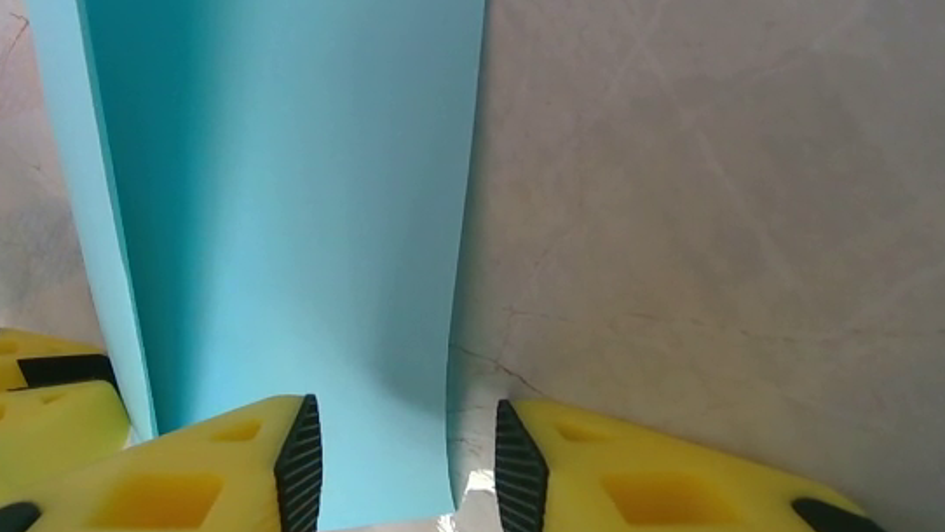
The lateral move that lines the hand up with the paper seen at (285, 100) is 1.8 centimeters left.
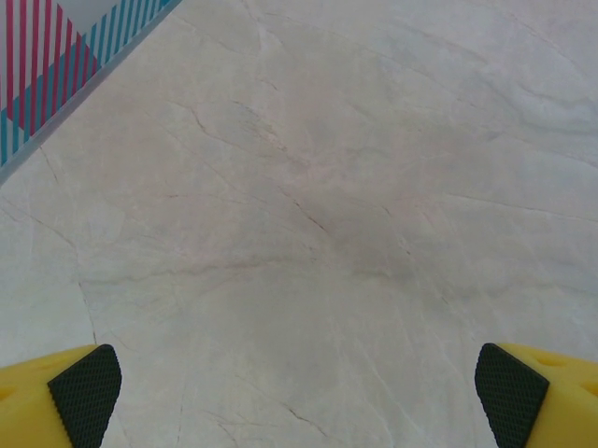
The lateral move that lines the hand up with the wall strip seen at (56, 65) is 18.9 centimeters left.
